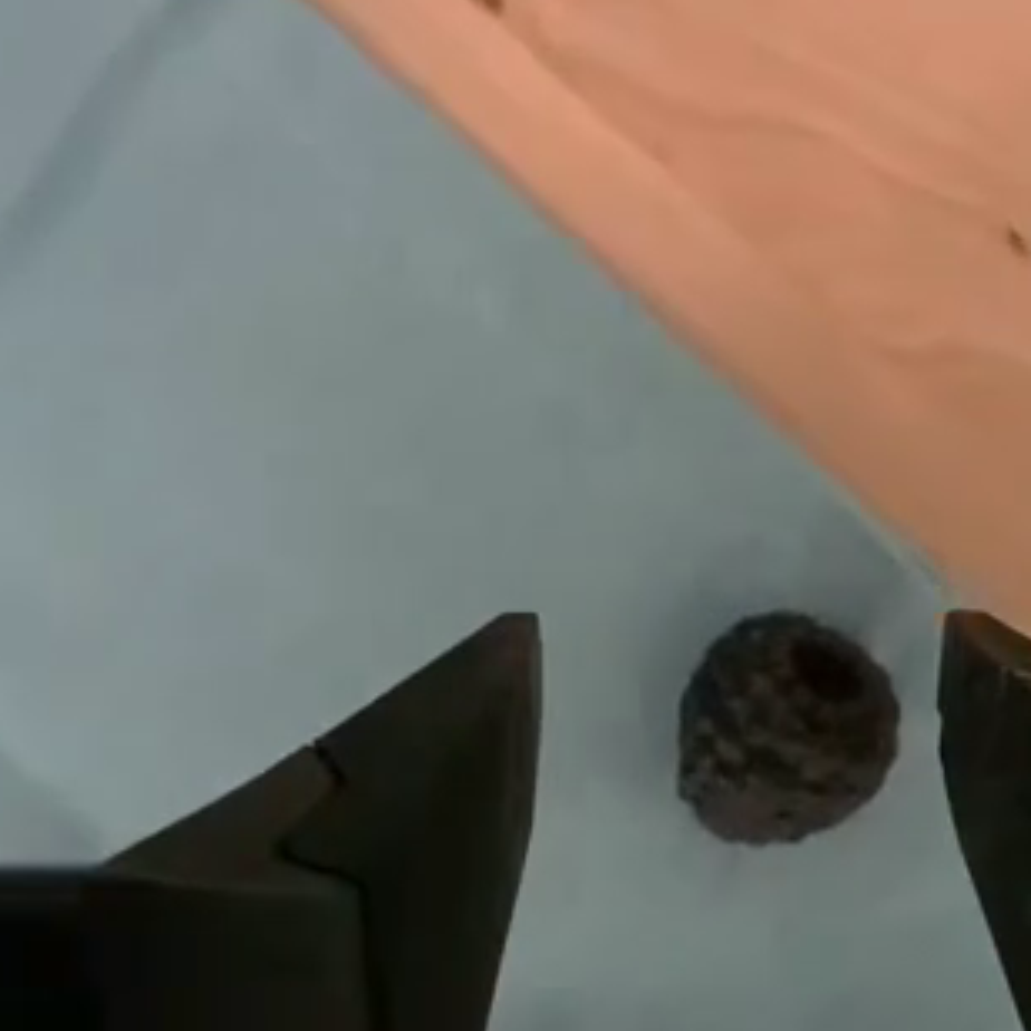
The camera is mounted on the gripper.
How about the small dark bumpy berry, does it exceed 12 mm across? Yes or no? Yes.
